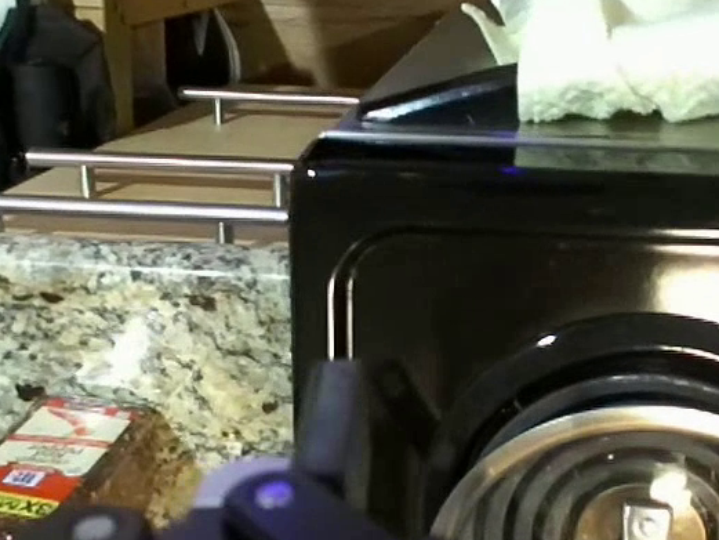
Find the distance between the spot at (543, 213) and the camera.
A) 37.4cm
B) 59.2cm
A) 37.4cm
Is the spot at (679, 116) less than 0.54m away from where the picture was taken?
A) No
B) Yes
B) Yes
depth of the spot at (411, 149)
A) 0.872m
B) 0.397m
B) 0.397m
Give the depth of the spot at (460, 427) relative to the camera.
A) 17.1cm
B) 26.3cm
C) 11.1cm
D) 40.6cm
D) 40.6cm
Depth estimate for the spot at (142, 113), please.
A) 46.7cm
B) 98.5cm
B) 98.5cm
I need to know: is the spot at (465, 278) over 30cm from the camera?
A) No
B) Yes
B) Yes
